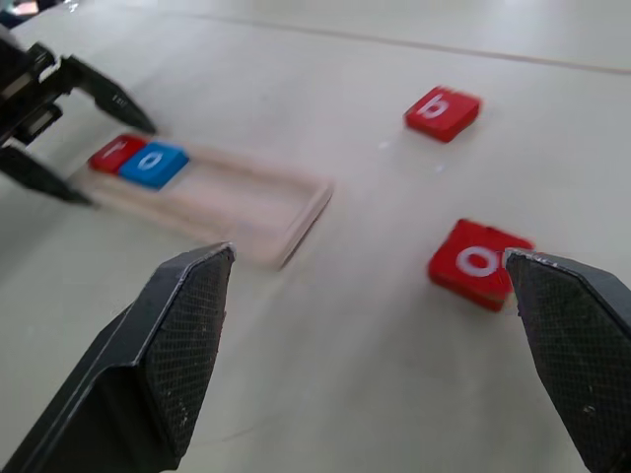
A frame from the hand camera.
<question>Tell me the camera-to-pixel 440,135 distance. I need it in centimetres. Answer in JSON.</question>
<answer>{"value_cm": 19.9}</answer>
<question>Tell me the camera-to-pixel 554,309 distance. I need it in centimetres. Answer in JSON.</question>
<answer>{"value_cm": 8.0}</answer>
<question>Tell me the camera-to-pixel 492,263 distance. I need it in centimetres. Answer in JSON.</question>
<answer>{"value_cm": 14.4}</answer>
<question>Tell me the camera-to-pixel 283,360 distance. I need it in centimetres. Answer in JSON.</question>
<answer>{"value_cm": 14.8}</answer>
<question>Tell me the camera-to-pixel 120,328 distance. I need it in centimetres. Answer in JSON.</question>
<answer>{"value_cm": 6.3}</answer>
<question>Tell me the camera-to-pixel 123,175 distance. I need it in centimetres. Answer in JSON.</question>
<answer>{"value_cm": 23.8}</answer>
